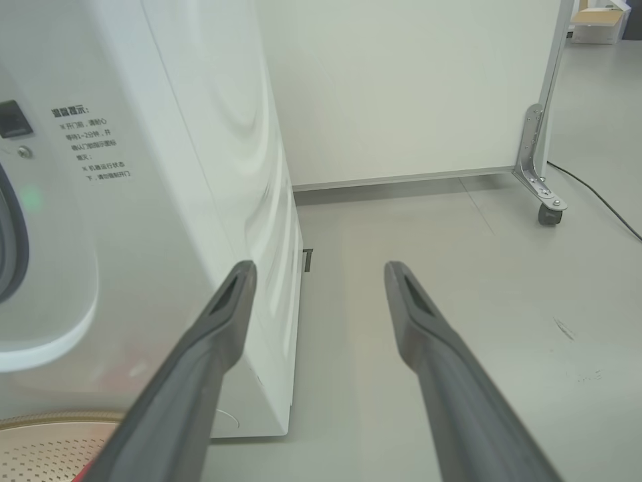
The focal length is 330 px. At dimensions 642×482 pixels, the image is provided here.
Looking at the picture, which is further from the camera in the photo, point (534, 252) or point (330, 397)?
point (534, 252)

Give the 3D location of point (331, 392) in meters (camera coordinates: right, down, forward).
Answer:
(0.015, 0.215, 0.468)

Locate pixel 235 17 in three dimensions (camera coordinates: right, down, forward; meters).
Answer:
(-0.089, -0.232, 0.334)

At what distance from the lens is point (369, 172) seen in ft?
2.637

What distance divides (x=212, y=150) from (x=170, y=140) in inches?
2.39

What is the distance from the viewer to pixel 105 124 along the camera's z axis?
0.526 feet

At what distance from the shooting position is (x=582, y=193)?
0.778 metres

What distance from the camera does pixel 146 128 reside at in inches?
6.51

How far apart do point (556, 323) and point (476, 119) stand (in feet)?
1.450

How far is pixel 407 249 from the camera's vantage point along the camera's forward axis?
69.5cm

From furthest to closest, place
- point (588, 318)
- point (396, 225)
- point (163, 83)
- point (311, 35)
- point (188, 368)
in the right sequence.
point (396, 225) > point (311, 35) > point (588, 318) > point (163, 83) > point (188, 368)

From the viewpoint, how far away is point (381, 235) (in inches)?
29.23

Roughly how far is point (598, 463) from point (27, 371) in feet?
2.015

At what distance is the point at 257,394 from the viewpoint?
33.4 centimetres

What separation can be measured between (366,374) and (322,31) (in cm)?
61.0

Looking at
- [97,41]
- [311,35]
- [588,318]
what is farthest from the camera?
[311,35]

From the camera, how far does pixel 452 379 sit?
0.065 metres

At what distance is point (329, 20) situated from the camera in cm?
60.5

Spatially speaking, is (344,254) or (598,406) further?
(344,254)

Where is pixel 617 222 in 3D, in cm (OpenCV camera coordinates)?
(61.2, -3.8, 68.4)

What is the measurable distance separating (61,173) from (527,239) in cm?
75.4

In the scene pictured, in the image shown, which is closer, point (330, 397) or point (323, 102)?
point (330, 397)

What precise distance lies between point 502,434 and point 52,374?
39.5cm
